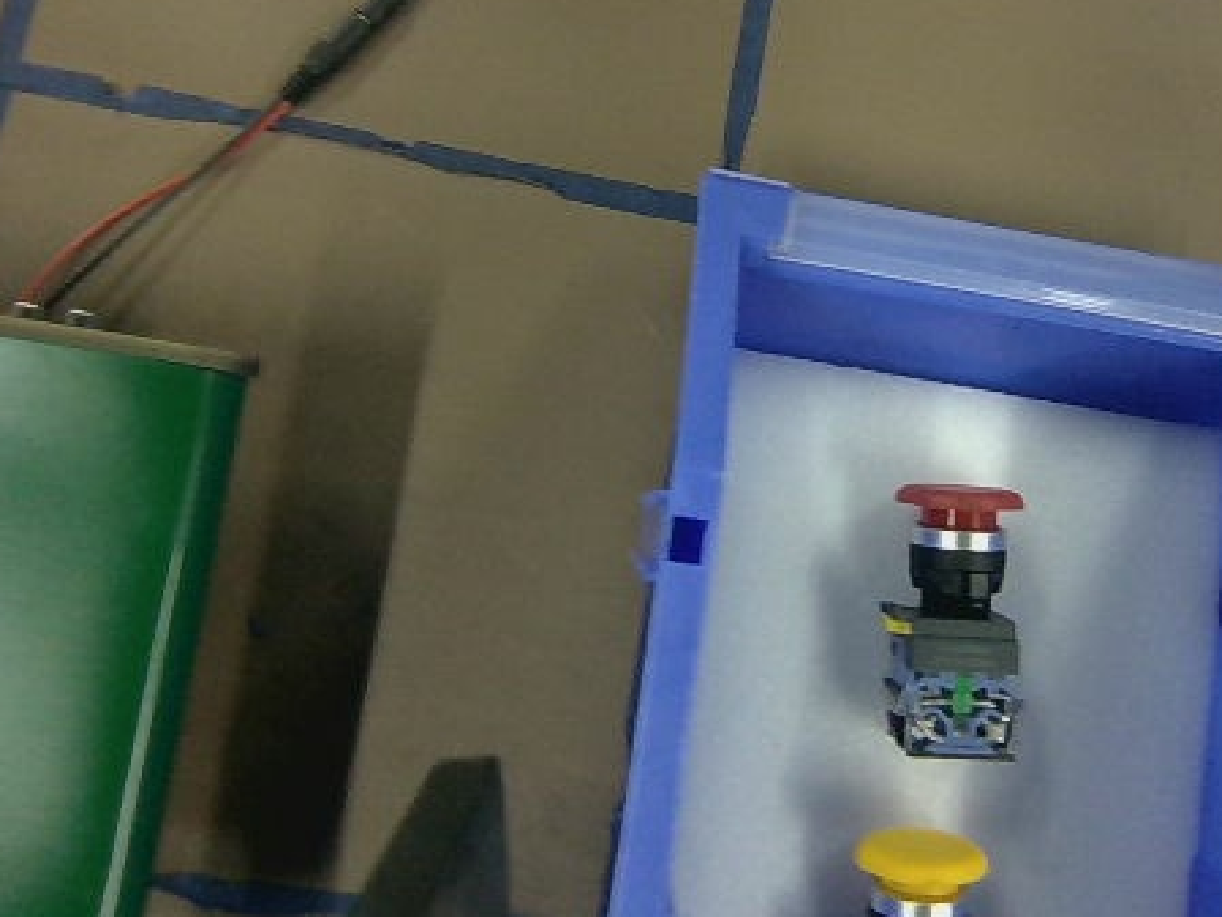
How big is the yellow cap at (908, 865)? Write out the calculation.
True size ≈ 3.7 cm
Endpoints: (858, 865), (986, 865)
Size in the image = 986 - 858 = 128 px
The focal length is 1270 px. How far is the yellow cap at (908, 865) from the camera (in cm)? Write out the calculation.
Depth = focal length * true size / size in the image = 1270 * 3.7 / 128 = 36.7 cm
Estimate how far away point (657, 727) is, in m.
0.278
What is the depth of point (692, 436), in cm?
29.6
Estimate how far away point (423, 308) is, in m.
0.419
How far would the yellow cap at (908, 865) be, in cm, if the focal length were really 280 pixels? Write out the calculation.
Depth = focal length * true size / size in the image = 280 * 3.7 / 128 = 8.1 cm
